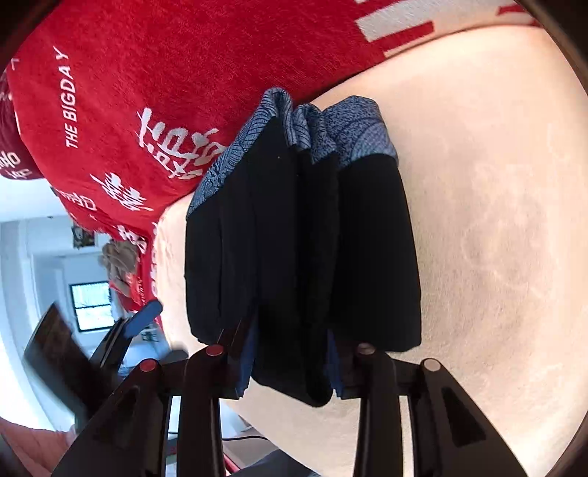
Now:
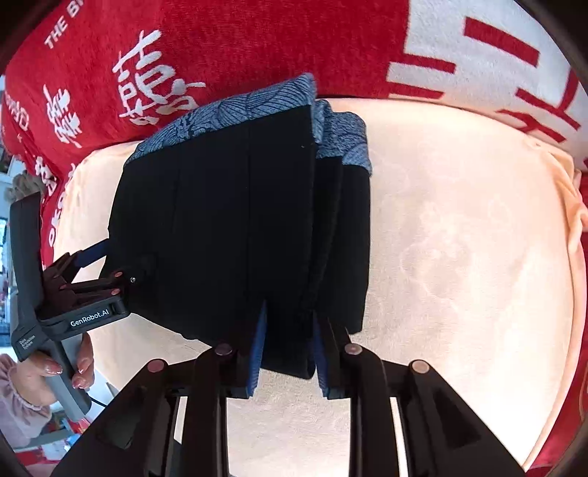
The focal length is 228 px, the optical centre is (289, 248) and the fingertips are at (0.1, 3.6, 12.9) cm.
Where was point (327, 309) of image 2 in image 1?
[374, 321]
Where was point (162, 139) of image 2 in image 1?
[203, 193]
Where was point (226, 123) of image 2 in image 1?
[234, 163]
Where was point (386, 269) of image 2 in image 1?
[448, 262]
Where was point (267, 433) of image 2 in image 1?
[347, 443]
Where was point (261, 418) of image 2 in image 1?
[341, 430]
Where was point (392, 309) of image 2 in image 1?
[461, 308]
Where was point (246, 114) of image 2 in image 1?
[242, 149]
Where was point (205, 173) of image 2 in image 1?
[237, 213]
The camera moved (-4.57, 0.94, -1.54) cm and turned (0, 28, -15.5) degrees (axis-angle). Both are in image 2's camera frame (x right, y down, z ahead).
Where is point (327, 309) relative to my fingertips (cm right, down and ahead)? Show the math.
Match in image 1: (374, 321)
Lens distortion: small
Without the rotation = (374, 321) rotated by (0, -28, 15.5) degrees = (238, 323)
Shift in x = 238 - 327 = -89 px
Pixels from centre = 238 - 289 = -51 px
Depth = (focal length * move right - pixels from centre * move ahead) / shift = (228 * (-4.57) - (-51) * (-1.54)) / (-89) = (-1041.96 - 78.54) / (-89) = -1120.5 / (-89) = 12.6 cm
Right of the camera = (x - centre x) * depth / focal length = (327 - 289) * 12.6 / 228 = 2.1 cm
Down from the camera = (y - centre y) * depth / focal length = (309 - 248) * 12.6 / 228 = 3.4 cm
Offset = (right, down, depth) - fingertips = (2.1, 3.4, 12.6) - (0.1, 3.6, 12.9) = (2.0, -0.2, -0.3) cm
Is that point where the fingertips would close? maybe
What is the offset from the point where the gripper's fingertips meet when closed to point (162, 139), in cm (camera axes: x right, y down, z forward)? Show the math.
Match in image 1: (203, 193)
Lens distortion: too large to triangulate
Estimated depth ~ 18.1 cm
Right of the camera ~ -12.5 cm
Down from the camera ~ -10.8 cm
Offset = (right, down, depth) - fingertips = (-12.5, -10.8, 18.1) - (0.1, 3.6, 12.9) = (-12.6, -14.4, 5.2) cm
Is that point where the fingertips would close? no
